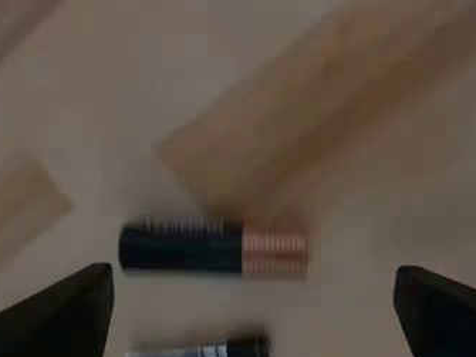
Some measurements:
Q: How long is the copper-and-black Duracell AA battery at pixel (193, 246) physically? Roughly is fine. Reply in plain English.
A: Probably 5 centimeters.
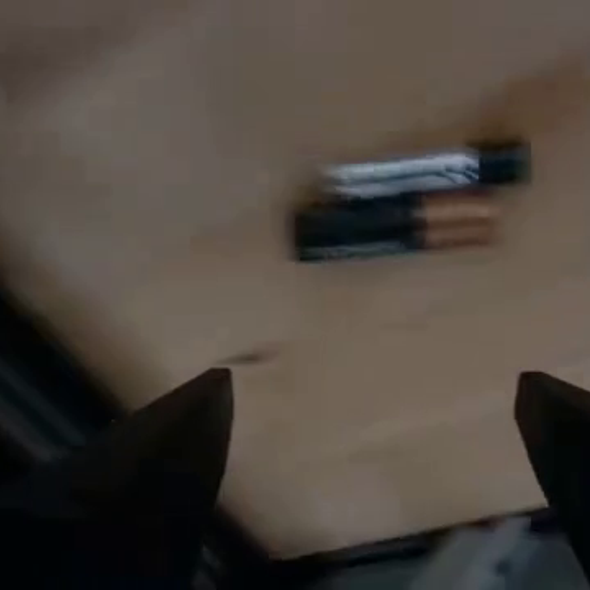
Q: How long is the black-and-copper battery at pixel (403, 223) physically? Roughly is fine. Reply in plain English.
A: Probably 5 centimeters.
